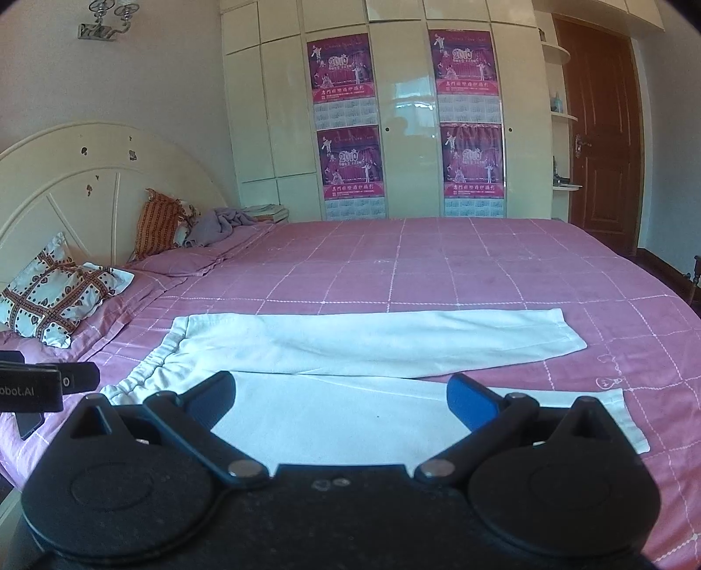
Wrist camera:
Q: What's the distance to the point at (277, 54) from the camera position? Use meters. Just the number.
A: 1.61
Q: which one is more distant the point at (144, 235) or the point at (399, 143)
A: point at (399, 143)
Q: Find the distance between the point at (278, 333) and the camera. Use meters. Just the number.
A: 0.64
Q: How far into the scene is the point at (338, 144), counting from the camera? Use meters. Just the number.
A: 1.84
